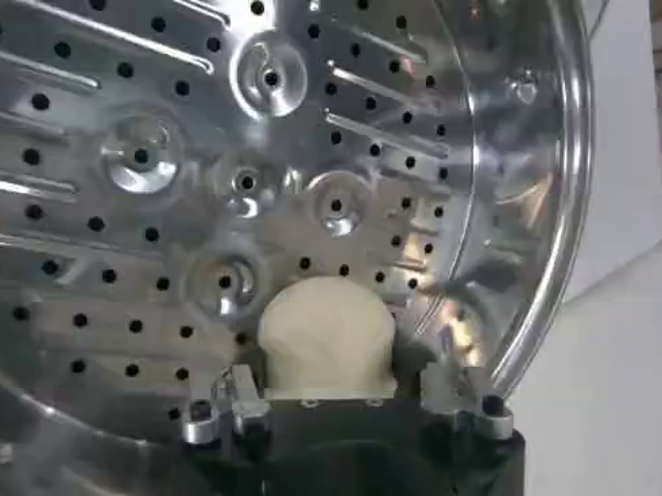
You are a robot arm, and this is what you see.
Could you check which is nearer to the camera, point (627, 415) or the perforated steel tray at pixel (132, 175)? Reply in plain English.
The perforated steel tray at pixel (132, 175) is closer to the camera.
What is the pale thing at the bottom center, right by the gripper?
It looks like a smooth, cream-colored bun with a rounded top.
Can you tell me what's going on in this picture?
Seen from above, a dark gripper with metal joints is at a cream-colored, dome-shaped item in a round, shiny metal pan with a perforated base, with a white surface off to the right.
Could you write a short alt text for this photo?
A robot gripper beside a pale rounded bun on a shiny metal steamer tray full of holes.
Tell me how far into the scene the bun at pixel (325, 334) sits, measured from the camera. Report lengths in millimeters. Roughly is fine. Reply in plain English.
I'd estimate 195mm.
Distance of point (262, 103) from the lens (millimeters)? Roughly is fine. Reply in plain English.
Looks like 214mm.
